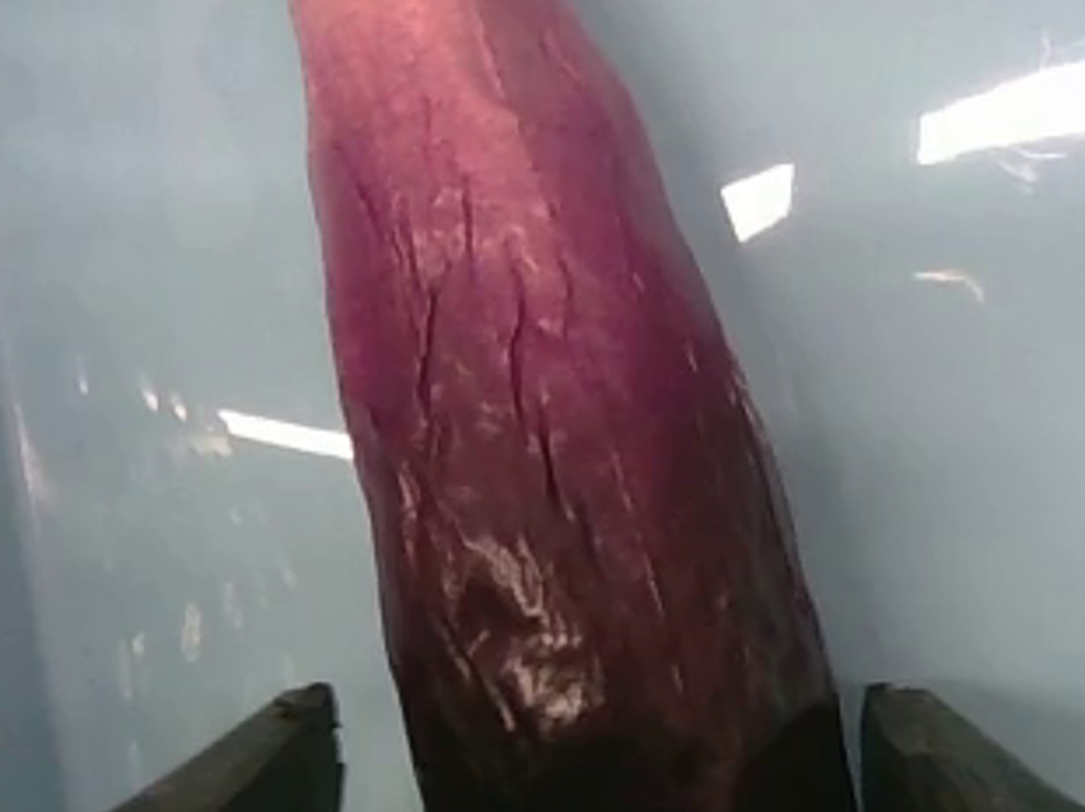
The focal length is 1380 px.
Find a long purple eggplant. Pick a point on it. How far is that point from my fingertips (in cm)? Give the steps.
Where the fingertips would meet: pixel (607, 729), depth ~ 14.9 cm
Long purple eggplant: pixel (607, 663), depth ~ 12.1 cm
Ahead = object depth - fingertip depth = 12.1 - 14.9 = -2.8 cm
Right of the fingertips ~ 0.1 cm
Down from the fingertips ~ -0.9 cm
Straight-line distance = sqrt(ahead**2 + right**2 + down**2) = sqrt((-2.8)**2 + 0.1**2 + (-0.9)**2) = 2.9 cm
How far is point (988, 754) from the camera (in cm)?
12.1
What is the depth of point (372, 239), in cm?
12.8
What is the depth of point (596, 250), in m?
0.125
